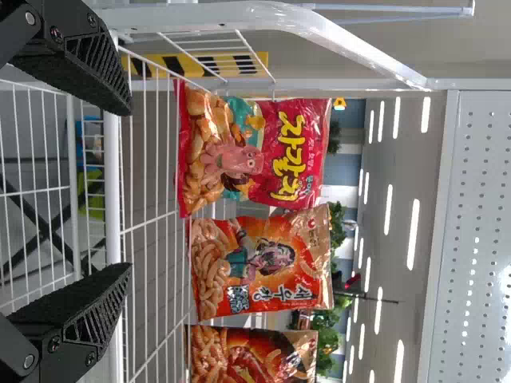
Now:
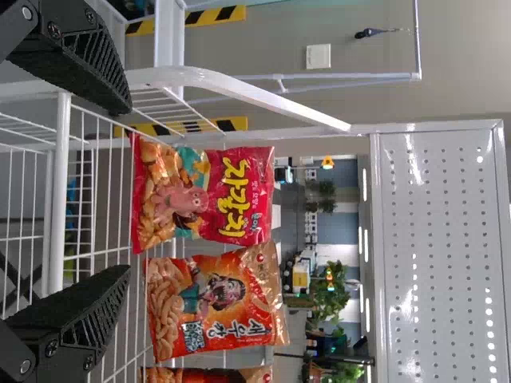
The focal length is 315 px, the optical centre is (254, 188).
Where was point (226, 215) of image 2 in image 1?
[281, 178]
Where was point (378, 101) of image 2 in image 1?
[416, 40]
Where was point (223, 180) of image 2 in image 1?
[279, 139]
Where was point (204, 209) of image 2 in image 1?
[259, 171]
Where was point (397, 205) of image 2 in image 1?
[467, 174]
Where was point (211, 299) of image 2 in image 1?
[259, 264]
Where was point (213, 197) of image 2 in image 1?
[268, 158]
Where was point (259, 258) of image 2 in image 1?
[311, 223]
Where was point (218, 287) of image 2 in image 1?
[267, 253]
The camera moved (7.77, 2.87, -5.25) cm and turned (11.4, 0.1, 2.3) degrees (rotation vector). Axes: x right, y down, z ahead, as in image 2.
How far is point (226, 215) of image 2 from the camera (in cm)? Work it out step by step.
Same point in image 1: (281, 178)
Lens distortion: small
With the camera's turn undone = (281, 178) rotated by (-11.4, -0.1, -2.3) degrees = (282, 240)
Disparity in x = 282 - 226 = 56 px
Pixels from centre = 282 - 254 = 28 px
Depth = (focal length * move right - pixels from centre * move ahead) / disparity = (315 * 7.77 - 28 * (-5.25)) / 56 = (2447.55 - (-147)) / 56 = 2594.55 / 56 = 46.3 cm
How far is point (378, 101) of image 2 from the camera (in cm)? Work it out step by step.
Same point in image 1: (416, 40)
Lens distortion: small
With the camera's turn undone = (416, 40) rotated by (-11.4, -0.1, -2.3) degrees = (400, 105)
Disparity in x = 400 - 378 = 22 px
Pixels from centre = 400 - 254 = 146 px
Depth = (focal length * move right - pixels from centre * move ahead) / disparity = (315 * 7.77 - 146 * (-5.25)) / 22 = (2447.55 - (-766.5)) / 22 = 3214.05 / 22 = 146.1 cm
